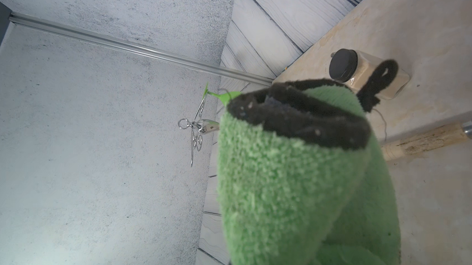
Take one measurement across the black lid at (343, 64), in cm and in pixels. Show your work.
Physical span ≈ 3.8 cm
Edge pixels: (330, 61), (356, 68)
Apparent span = √((356 − 330)² + (68 − 61)²) = 27 px
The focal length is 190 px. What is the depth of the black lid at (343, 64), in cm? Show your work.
Depth = focal length × physical span ÷ apparent span = 190 × 3.8 ÷ 27 = 26.7 cm
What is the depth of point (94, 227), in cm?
60.6
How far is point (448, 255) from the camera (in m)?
0.198
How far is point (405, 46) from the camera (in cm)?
27.5
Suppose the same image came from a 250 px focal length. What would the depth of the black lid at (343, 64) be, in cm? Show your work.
Depth = focal length × physical span ÷ apparent span = 250 × 3.8 ÷ 27 = 35.2 cm
